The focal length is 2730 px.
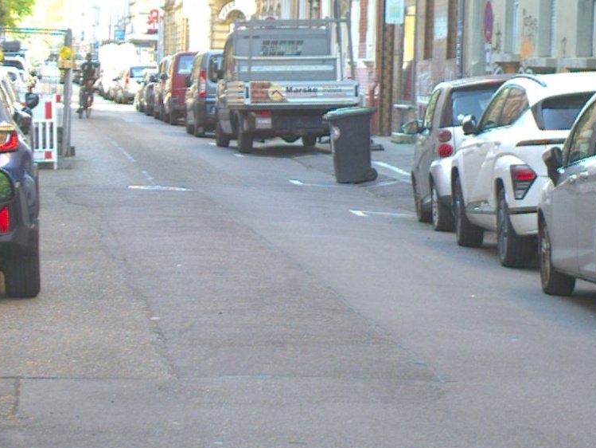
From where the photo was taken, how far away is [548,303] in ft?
62.2

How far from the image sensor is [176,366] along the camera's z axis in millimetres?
14241

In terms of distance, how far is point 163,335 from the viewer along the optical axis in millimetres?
15702

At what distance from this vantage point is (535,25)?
145 ft
